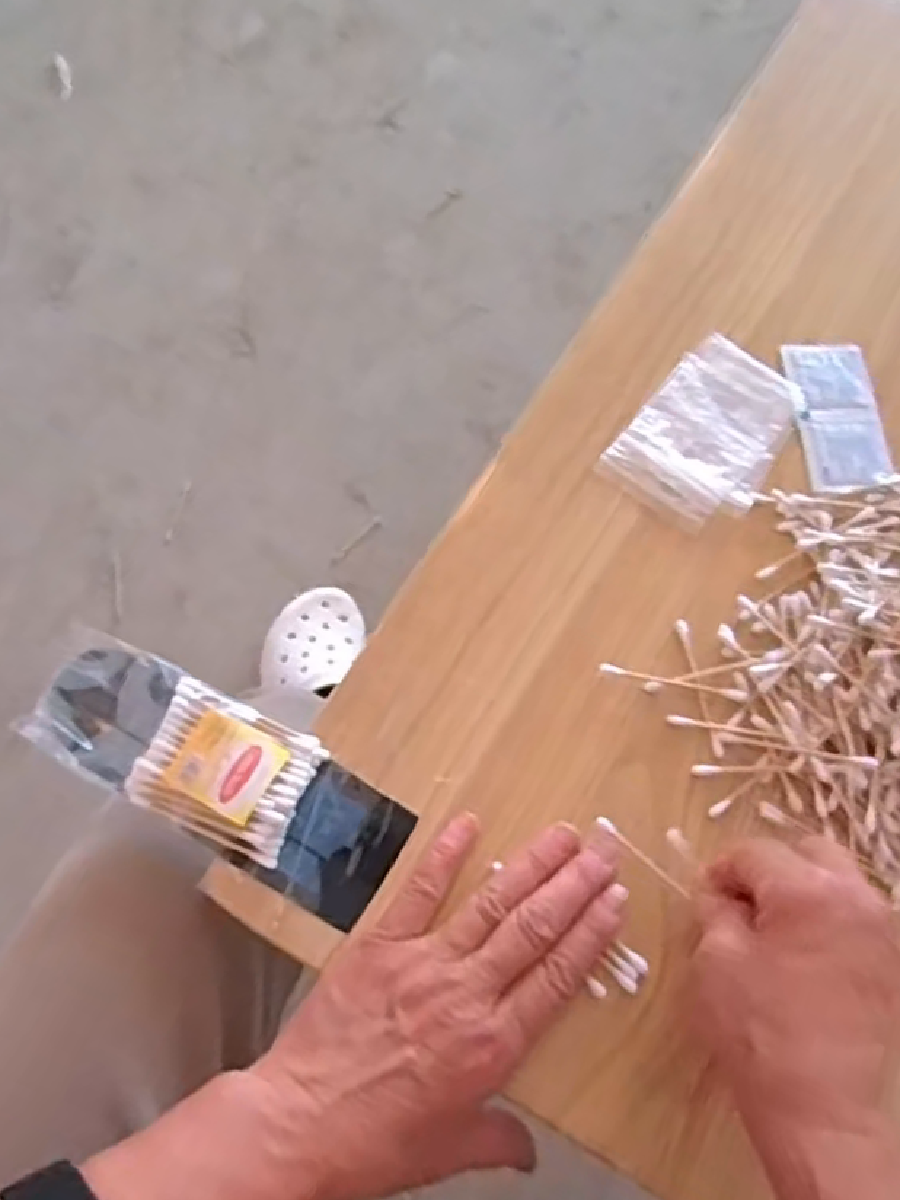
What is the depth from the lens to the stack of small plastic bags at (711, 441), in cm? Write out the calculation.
Edges: (756, 359), (658, 505)
Physical span parallel to the image plane ≈ 9.8 cm
Span in pixels = √((756 - 658)² + (505 - 359)²) = 176 px
Focal length ≈ 960 px
Distance from the camera = focal length × physical span / span in pixels = 960 × 9.8 / 176 = 53.5 cm
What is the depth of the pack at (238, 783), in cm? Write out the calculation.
Edges: (151, 739), (296, 810)
Physical span parallel to the image plane ≈ 7.3 cm
Span in pixels = √((296 - 151)² + (810 - 739)²) = 161 px
Distance from the camera = focal length × physical span / span in pixels = 960 × 7.3 / 161 = 43.5 cm
